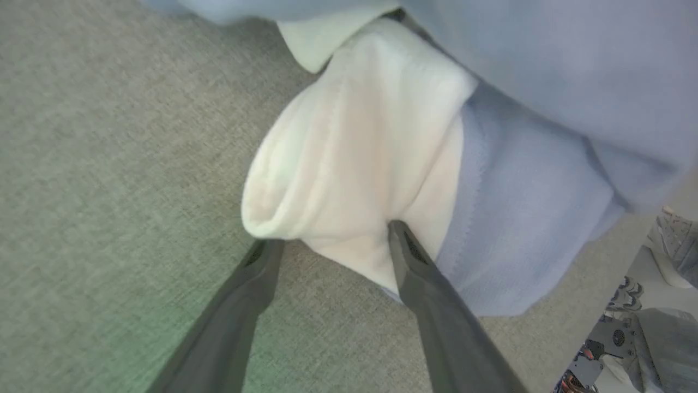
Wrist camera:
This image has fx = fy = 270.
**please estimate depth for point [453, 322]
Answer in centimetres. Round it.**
It's about 6 cm away.

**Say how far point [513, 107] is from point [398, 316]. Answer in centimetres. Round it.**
Just about 9 cm.

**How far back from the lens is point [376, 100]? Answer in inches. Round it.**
4 in, roughly.

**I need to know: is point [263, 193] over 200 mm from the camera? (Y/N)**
N.

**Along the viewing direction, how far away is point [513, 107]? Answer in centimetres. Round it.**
I'd estimate 10 cm.

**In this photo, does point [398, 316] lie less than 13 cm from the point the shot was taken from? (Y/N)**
Y.

